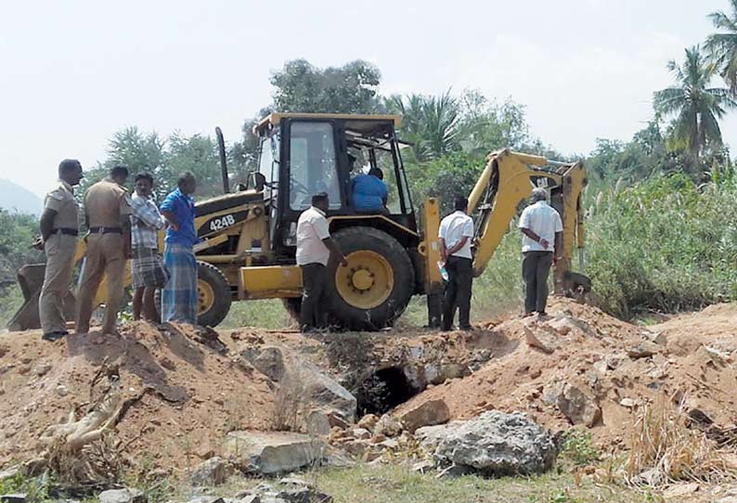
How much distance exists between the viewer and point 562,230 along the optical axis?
11.0 meters

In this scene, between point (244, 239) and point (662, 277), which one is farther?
point (662, 277)

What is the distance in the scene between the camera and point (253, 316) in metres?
15.8

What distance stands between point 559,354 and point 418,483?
9.42ft

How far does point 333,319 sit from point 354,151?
2108 mm

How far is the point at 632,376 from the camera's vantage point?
748 centimetres

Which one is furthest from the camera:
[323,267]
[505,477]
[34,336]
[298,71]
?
[298,71]

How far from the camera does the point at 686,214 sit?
1608 cm

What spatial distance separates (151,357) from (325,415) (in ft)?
4.83

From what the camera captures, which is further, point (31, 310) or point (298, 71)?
point (298, 71)

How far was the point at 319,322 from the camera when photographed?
32.8 ft

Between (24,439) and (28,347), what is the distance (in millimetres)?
1315

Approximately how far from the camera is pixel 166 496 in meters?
5.69

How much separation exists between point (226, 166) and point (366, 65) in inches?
806

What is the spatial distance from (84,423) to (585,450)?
3516mm

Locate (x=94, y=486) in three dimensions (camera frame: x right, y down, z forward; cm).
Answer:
(-169, 145, 574)

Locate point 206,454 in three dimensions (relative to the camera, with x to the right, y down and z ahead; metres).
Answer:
(-1.12, 1.40, 6.43)

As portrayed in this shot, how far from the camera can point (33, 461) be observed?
5.78 meters

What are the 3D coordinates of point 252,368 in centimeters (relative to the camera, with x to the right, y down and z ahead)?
(-101, 102, 814)

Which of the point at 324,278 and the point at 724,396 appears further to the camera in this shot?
the point at 324,278

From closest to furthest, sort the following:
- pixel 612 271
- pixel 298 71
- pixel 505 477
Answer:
1. pixel 505 477
2. pixel 612 271
3. pixel 298 71

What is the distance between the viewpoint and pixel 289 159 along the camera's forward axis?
407 inches

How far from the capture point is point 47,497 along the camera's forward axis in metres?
5.51
